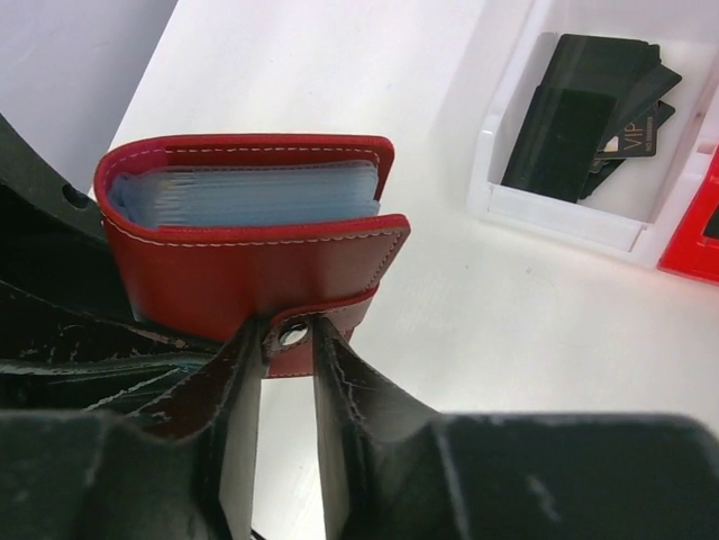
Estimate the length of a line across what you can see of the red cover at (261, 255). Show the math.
True size ≈ 6.8 cm
Edges: (115, 255), (396, 255)
Size in the image = 396 − 115 = 281 px
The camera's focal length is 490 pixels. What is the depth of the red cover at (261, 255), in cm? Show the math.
Distance from the camera = focal length × true size ÷ size in the image = 490 × 6.8 ÷ 281 = 11.9 cm
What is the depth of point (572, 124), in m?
0.34
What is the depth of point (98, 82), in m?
0.58
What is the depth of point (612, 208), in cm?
33.4
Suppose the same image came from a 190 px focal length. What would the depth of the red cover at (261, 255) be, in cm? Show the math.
Distance from the camera = focal length × true size ÷ size in the image = 190 × 6.8 ÷ 281 = 4.6 cm
